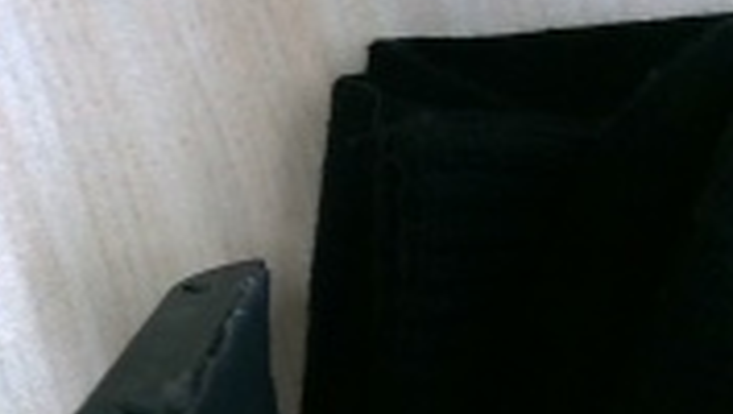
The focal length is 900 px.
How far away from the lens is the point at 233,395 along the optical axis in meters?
0.080

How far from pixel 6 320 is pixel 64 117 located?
0.025 meters

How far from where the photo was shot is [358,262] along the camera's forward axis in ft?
0.305

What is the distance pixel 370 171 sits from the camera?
0.091 m

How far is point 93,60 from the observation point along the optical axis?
108mm

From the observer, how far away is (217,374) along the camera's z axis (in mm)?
75

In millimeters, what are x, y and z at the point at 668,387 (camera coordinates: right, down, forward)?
(28, 17, 81)

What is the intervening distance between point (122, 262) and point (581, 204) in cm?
5.7

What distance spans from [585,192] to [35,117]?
64 mm

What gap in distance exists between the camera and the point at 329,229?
0.331 ft

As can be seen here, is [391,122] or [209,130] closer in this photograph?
[391,122]

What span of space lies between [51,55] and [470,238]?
55 mm

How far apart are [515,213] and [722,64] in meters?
0.029

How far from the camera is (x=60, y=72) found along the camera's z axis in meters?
0.108

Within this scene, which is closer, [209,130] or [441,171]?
[441,171]

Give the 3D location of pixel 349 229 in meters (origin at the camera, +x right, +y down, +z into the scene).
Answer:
(-0.002, 0.003, 0.097)

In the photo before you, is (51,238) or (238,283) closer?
(238,283)

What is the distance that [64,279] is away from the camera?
0.111 meters

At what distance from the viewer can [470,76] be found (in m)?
0.102

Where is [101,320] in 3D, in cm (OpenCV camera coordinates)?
(-3.2, 1.4, 11.2)
